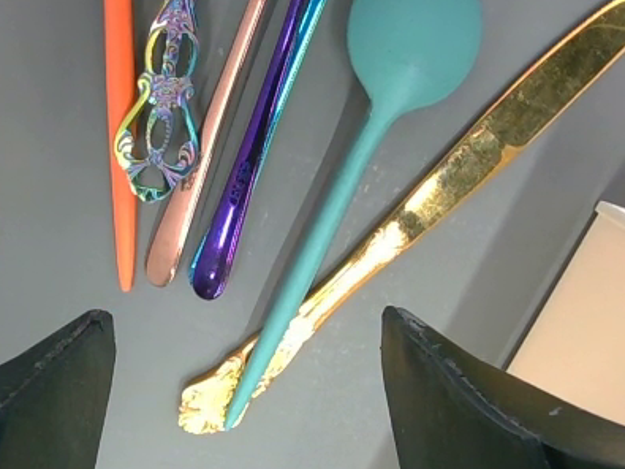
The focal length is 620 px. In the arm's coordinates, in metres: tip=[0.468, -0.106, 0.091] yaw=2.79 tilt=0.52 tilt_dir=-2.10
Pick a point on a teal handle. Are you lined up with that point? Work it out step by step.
Teal handle: at (307, 262)
Going straight down, the gripper lands at: (227, 235)
Gap right in the picture: about 0.026 m
Gap up in the picture: about -0.011 m
Picture right, in the arm's axes = (cos(yaw), sin(yaw)) = (cos(2.79), sin(2.79)) = (-0.939, 0.344)
Picture up, in the arm's axes = (-sin(yaw), cos(yaw)) = (-0.344, -0.939)
Move = gap right * picture right + gap up * picture up = 0.026 * (-0.939, 0.344) + (-0.011) * (-0.344, -0.939) = (-0.021, 0.019) m
Goal = tip + move = (0.468, -0.106) + (-0.021, 0.019) = (0.447, -0.087) m
Length of the move = sqrt((-0.021)^2 + 0.019^2) = 0.028 m
Lined up (within 0.02 m)? 0.028 >= 0.02, so no
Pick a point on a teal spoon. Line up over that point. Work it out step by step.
Teal spoon: at (416, 13)
Going straight down, the gripper lands at: (227, 235)
Gap right in the picture: about 0.056 m
Gap up in the picture: about 0.068 m
Picture right, in the arm's axes = (cos(yaw), sin(yaw)) = (cos(2.79), sin(2.79)) = (-0.939, 0.344)
Picture up, in the arm's axes = (-sin(yaw), cos(yaw)) = (-0.344, -0.939)
Move = gap right * picture right + gap up * picture up = 0.056 * (-0.939, 0.344) + 0.068 * (-0.344, -0.939) = (-0.076, -0.045) m
Goal = tip + move = (0.468, -0.106) + (-0.076, -0.045) = (0.392, -0.151) m
Length of the move = sqrt((-0.076)^2 + (-0.045)^2) = 0.088 m
Lined up to begin with (within 0.02 m)? 0.088 >= 0.02, so no
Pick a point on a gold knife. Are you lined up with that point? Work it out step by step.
Gold knife: at (583, 56)
Going straight down, the gripper lands at: (227, 235)
Gap right in the picture: about 0.114 m
Gap up in the picture: about 0.056 m
Picture right, in the arm's axes = (cos(yaw), sin(yaw)) = (cos(2.79), sin(2.79)) = (-0.939, 0.344)
Picture up, in the arm's axes = (-sin(yaw), cos(yaw)) = (-0.344, -0.939)
Move = gap right * picture right + gap up * picture up = 0.114 * (-0.939, 0.344) + 0.056 * (-0.344, -0.939) = (-0.126, -0.013) m
Goal = tip + move = (0.468, -0.106) + (-0.126, -0.013) = (0.342, -0.119) m
Length of the move = sqrt((-0.126)^2 + (-0.013)^2) = 0.127 m
Lined up (within 0.02 m)? 0.127 >= 0.02, so no
